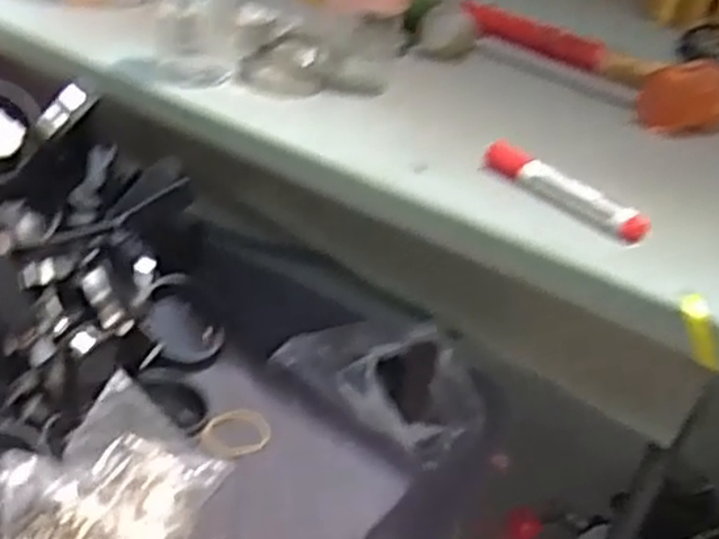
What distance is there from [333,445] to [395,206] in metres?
0.177

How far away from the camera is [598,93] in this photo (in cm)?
89.7

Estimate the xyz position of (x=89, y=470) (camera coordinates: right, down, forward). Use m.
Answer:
(-0.173, 0.129, 0.552)

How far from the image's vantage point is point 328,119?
73.5 cm

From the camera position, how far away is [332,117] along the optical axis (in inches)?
29.24

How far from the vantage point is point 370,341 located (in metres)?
0.684

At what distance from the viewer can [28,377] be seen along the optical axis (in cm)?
57.3

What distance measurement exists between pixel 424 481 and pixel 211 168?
370 millimetres

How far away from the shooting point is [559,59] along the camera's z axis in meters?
0.927

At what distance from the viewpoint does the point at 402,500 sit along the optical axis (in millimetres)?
620

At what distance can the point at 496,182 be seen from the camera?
0.653 meters

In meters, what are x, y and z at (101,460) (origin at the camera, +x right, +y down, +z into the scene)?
(-0.167, 0.124, 0.560)

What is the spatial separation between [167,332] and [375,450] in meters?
0.200

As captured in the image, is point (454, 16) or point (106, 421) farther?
point (454, 16)

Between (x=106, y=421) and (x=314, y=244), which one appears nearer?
(x=106, y=421)

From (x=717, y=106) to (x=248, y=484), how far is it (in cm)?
53.0

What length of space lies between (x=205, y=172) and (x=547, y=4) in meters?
0.960

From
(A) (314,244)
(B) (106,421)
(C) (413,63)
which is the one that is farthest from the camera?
(C) (413,63)

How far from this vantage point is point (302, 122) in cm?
71.9

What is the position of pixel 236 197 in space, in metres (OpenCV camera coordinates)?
(-0.117, -0.068, 0.849)

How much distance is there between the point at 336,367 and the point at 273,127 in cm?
19.4

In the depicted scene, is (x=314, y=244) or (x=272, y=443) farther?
(x=314, y=244)

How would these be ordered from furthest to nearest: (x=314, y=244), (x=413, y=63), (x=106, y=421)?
(x=413, y=63) > (x=314, y=244) > (x=106, y=421)
